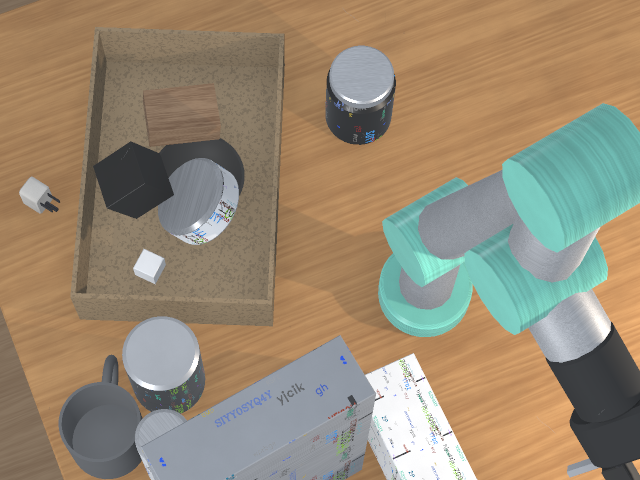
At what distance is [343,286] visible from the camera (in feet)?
5.392

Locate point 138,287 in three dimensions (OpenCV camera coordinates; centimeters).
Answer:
(-18.9, 4.9, 163.7)

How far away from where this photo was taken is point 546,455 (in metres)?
1.585

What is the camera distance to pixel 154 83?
1717 millimetres

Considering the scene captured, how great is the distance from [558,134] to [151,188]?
1.987 ft

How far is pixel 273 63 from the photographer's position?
1716 millimetres

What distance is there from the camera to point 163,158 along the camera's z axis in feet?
5.459

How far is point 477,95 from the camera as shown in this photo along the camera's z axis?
1721 millimetres

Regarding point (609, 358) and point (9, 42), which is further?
point (9, 42)

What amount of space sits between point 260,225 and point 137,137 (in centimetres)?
16.8

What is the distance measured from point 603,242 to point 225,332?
41.1 cm

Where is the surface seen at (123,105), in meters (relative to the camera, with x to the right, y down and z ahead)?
(-0.214, -0.146, 1.708)

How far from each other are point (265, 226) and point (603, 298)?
36.3 centimetres

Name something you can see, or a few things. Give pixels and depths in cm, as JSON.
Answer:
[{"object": "mug", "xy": [102, 426], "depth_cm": 158.5}]

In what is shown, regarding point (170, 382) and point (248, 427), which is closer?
point (248, 427)

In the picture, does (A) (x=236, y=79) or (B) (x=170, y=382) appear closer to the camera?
(B) (x=170, y=382)

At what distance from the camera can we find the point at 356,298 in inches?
64.54

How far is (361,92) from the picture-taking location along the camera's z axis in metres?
1.603
